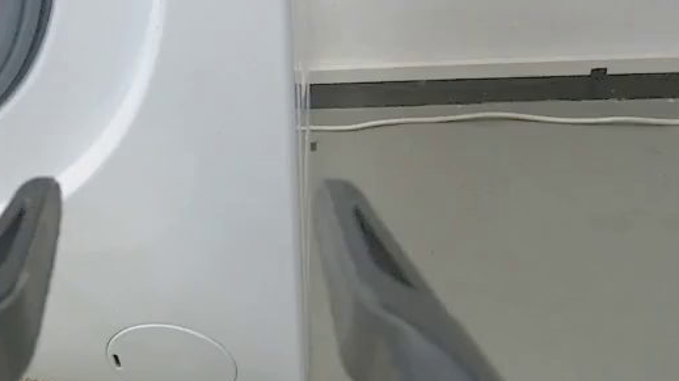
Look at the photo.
How much larger is the depth of point (447, 240) than that of point (458, 371) in centimetres? Answer: 72.1 cm.
I need the depth offset of point (514, 322) relative to point (151, 108), please. I need it in centimetres. Answer: 33.9 cm.
Which is nearer to the camera, would you say: point (37, 271) or point (363, 18)? Answer: Point (37, 271).
How far does point (159, 316) lie from the point of view of this shot in centimetres? Answer: 49.7 cm.
Estimate the distance that separates point (514, 322) and point (151, 108). I need it in centimetres. Answer: 47.5 cm.
